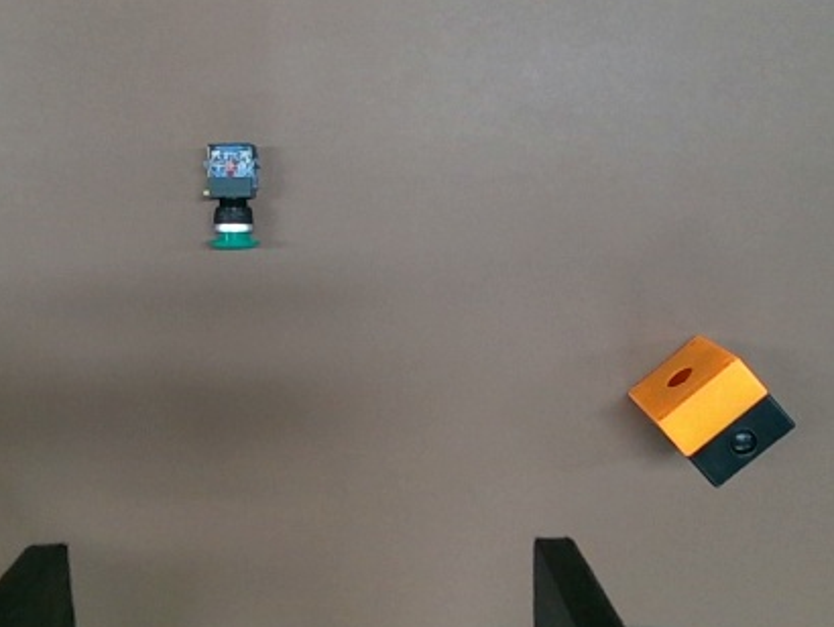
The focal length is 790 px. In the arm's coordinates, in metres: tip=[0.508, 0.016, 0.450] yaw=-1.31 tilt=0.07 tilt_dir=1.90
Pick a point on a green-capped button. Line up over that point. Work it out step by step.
Green-capped button: pixel (234, 192)
Spot straight below the gripper: (377, 273)
Error right in the image ≈ -0.105 m
Error up in the image ≈ 0.064 m
Image right, in the arm's axes = (cos(yaw), sin(yaw)) = (cos(-1.31), sin(-1.31)) = (0.258, -0.966)
Image up, in the arm's axes = (-sin(yaw), cos(yaw)) = (0.966, 0.258)
Move = error right × image right + error up × image up = -0.105 × (0.258, -0.966) + 0.064 × (0.966, 0.258) = (0.035, 0.118) m
New position = tip + move = (0.508, 0.016) + (0.035, 0.118) = (0.543, 0.134) m
Length of the move = √(0.035² + 0.118²) = 0.123 m
Lined up before the move (within 0.02 m)? 0.123 ≥ 0.02, so no
